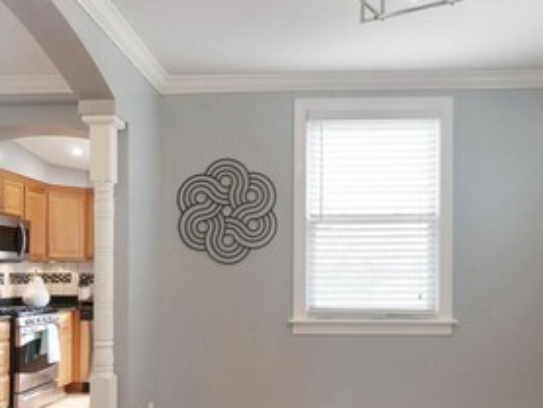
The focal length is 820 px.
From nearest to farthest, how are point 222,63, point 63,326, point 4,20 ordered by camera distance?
point 4,20 < point 222,63 < point 63,326

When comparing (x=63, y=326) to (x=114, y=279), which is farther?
(x=63, y=326)

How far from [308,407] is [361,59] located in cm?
223

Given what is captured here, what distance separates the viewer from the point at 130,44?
14.5ft

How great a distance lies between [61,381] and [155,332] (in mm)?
3011

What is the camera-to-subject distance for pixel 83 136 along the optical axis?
5.47 metres

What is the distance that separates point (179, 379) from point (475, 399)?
1891 millimetres

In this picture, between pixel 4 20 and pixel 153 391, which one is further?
pixel 153 391

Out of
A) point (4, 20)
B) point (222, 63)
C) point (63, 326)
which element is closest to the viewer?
point (4, 20)

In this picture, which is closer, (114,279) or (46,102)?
(114,279)

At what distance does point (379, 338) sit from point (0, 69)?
9.71 feet

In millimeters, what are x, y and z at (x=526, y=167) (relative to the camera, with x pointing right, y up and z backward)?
(1617, 235, -5461)

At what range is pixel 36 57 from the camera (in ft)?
15.6

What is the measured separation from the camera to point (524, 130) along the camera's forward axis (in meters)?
5.47

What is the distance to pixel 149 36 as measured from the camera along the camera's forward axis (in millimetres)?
4404

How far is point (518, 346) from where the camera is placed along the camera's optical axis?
5.42 m

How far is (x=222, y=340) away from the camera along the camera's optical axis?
537 cm

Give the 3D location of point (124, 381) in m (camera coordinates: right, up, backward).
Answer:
(-0.81, -0.97, -4.47)

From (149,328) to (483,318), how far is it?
2.12m

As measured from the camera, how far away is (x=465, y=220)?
543 cm

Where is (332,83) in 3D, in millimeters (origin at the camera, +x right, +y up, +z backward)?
(389, 790, -5432)

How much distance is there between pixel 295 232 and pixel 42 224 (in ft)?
12.2

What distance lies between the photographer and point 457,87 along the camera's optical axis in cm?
546
